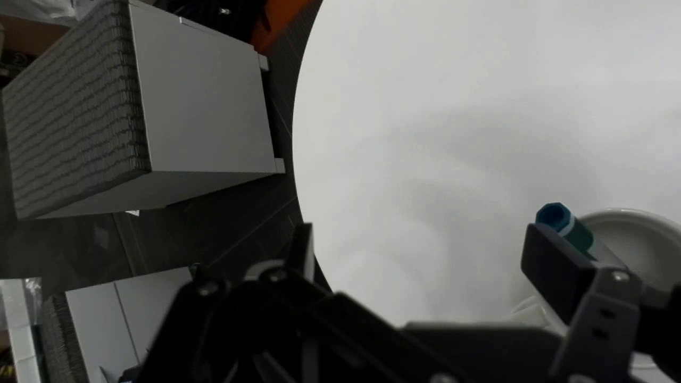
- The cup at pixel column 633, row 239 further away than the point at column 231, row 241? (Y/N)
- N
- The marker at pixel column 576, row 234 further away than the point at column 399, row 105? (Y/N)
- N
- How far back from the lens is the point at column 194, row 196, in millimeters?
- I'd estimate 1527 millimeters.
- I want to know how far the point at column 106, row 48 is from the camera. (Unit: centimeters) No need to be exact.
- 97 centimeters from the camera.
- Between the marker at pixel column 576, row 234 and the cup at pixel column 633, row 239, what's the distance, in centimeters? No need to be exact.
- My estimate is 10 centimeters.
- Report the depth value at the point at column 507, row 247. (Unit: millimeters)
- I'd estimate 352 millimeters.
